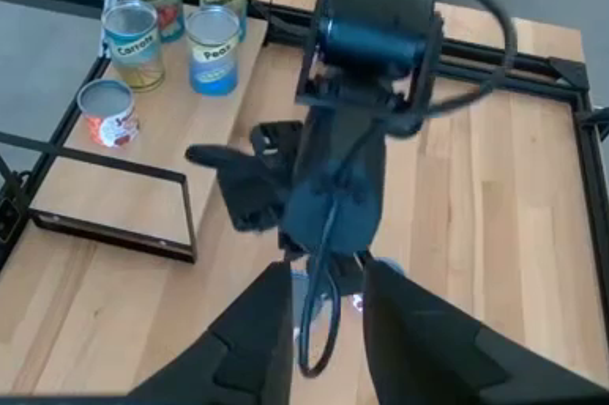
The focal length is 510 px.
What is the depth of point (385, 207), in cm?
68.5
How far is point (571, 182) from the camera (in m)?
0.73
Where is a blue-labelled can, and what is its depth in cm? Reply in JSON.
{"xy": [212, 21], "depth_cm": 64.6}
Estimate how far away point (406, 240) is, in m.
0.66
